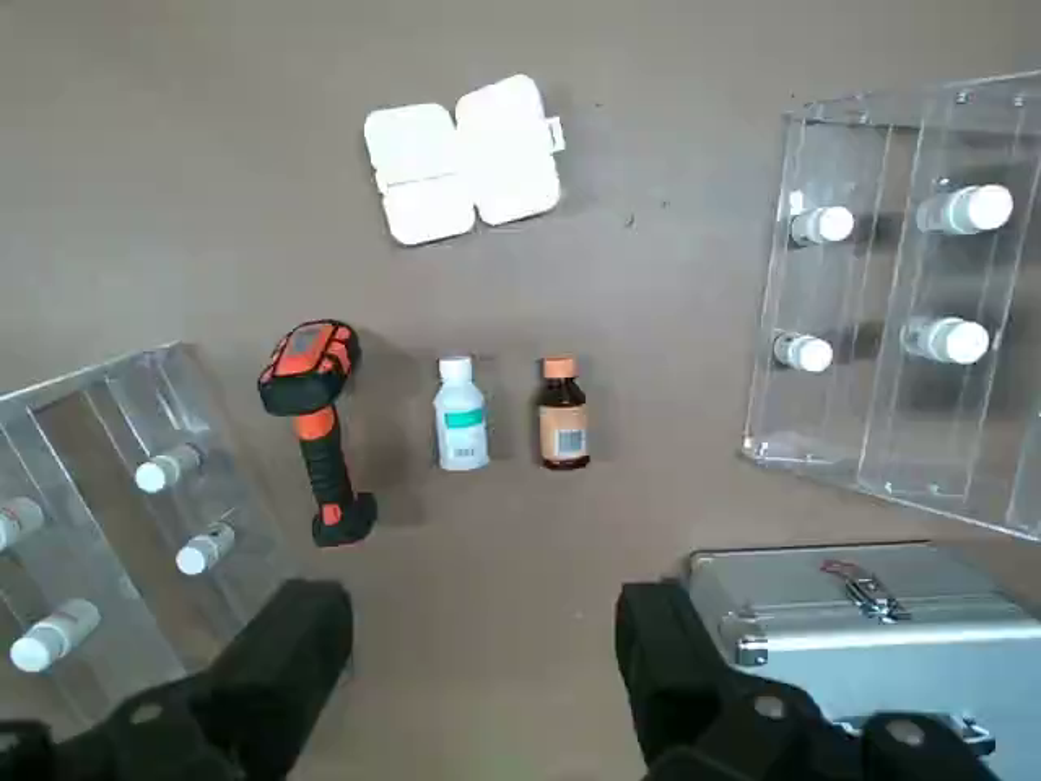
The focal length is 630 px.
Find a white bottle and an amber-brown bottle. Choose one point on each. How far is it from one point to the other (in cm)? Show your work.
White bottle: pixel (457, 402), depth ≈ 55.3 cm
Amber-brown bottle: pixel (561, 399), depth ≈ 55.4 cm
Gap across the image ≈ 9.1 cm
Depth gap = 55.4 - 55.3 = 0.1 cm
Distance = √(gap across the image² + depth gap²) = √(9.1² + 0.1²) = 9.1 cm
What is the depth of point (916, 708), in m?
0.482
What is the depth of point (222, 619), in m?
0.642
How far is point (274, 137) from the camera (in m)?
0.545
